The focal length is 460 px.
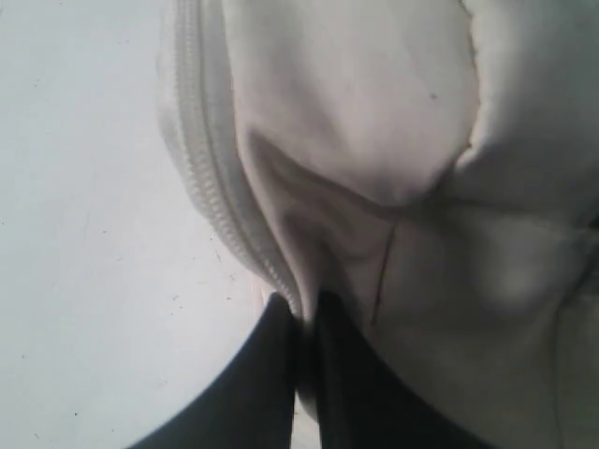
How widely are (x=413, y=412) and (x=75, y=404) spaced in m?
0.249

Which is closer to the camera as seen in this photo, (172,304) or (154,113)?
(172,304)

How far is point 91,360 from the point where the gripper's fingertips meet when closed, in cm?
19.8

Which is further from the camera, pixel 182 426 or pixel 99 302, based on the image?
pixel 99 302

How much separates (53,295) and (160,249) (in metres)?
0.069

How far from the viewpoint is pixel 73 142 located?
32.9 centimetres

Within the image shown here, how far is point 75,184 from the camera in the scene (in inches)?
12.37

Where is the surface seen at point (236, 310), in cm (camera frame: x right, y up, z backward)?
(-3.6, -6.2, -26.9)

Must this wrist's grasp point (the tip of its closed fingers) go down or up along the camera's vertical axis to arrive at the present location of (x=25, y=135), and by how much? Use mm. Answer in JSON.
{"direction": "up", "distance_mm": 81}

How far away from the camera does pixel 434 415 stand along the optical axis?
6.6 cm

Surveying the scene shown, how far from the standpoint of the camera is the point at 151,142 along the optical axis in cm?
32.2

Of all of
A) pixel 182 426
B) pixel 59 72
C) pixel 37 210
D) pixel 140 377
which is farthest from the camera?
pixel 59 72

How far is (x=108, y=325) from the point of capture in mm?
273

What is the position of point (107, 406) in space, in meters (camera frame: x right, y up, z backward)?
(-0.105, -0.111, -0.255)

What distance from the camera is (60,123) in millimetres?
336

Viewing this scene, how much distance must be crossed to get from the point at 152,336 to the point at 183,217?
0.074 meters

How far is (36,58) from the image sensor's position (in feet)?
1.192

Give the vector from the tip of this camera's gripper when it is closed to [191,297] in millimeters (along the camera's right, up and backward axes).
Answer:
(-65, -24, -155)

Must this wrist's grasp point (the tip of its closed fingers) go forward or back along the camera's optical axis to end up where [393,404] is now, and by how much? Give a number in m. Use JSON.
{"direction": "back", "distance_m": 0.050}

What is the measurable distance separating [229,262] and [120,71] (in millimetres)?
178

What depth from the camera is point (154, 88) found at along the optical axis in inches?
13.43

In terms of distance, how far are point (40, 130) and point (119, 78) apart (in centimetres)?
6.7

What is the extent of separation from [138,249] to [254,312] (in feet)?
0.281

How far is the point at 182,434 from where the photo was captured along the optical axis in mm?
62

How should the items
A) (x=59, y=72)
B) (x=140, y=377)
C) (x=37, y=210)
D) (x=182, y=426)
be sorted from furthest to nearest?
1. (x=59, y=72)
2. (x=37, y=210)
3. (x=140, y=377)
4. (x=182, y=426)

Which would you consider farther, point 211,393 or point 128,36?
point 128,36

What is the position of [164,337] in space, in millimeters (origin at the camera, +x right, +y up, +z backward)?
(-77, -77, -267)
